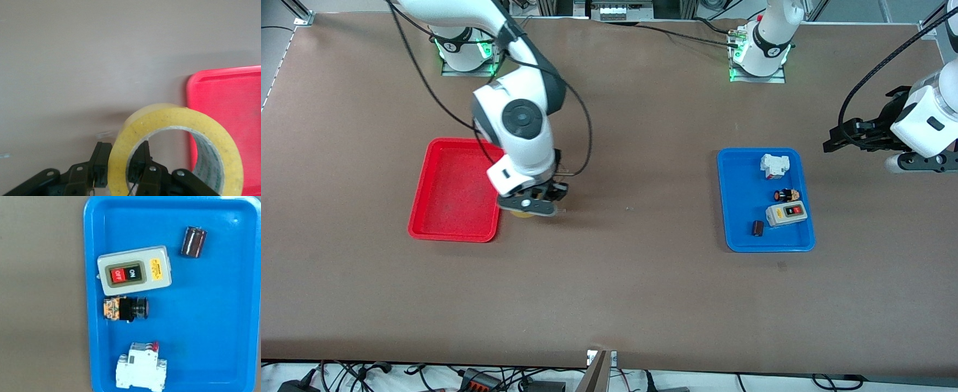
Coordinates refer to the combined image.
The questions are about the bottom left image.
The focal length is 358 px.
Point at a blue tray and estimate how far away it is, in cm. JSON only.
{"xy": [248, 316], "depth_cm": 56.3}
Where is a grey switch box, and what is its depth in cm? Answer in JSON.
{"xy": [135, 269], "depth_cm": 49.9}
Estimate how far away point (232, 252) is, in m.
0.55
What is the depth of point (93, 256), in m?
0.52
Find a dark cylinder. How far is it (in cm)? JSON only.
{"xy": [196, 242], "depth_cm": 52.4}
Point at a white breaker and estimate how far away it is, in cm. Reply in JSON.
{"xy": [141, 368], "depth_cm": 55.6}
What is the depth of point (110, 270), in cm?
49.6
